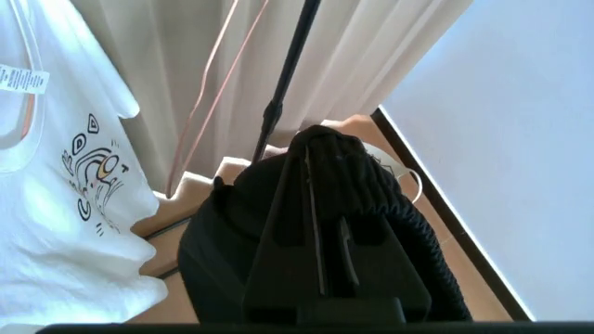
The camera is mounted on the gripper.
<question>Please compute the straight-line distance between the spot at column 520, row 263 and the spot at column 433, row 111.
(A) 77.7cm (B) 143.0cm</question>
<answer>(A) 77.7cm</answer>
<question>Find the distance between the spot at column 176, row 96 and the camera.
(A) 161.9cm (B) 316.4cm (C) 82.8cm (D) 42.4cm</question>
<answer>(C) 82.8cm</answer>
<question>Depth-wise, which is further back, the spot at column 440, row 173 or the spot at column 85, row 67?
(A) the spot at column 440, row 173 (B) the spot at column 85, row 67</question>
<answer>(A) the spot at column 440, row 173</answer>
